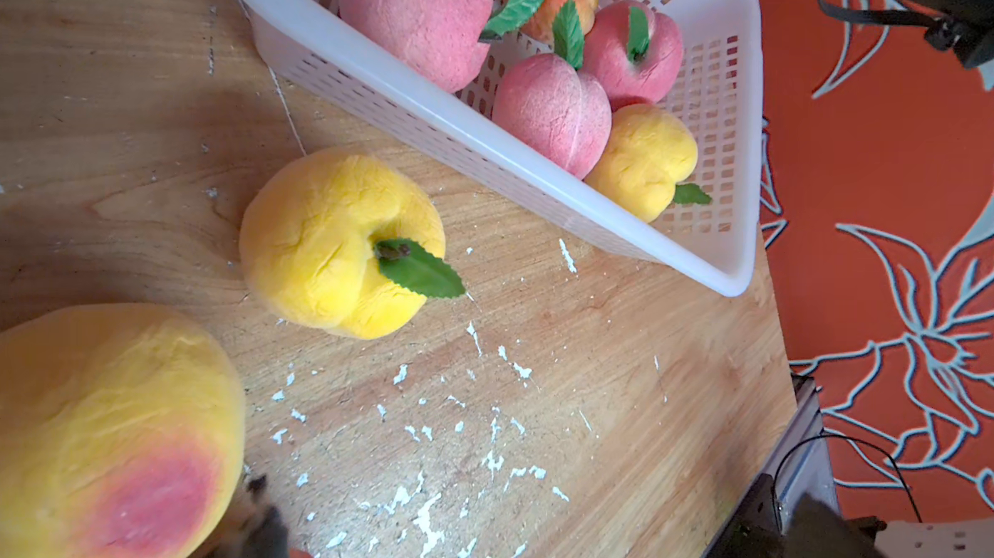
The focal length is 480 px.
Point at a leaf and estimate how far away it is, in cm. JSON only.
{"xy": [408, 264], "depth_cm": 18.4}
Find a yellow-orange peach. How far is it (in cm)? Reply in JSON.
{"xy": [85, 421], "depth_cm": 12.1}
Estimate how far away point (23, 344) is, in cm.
12.9
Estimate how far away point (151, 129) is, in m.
0.196
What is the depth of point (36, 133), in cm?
17.3
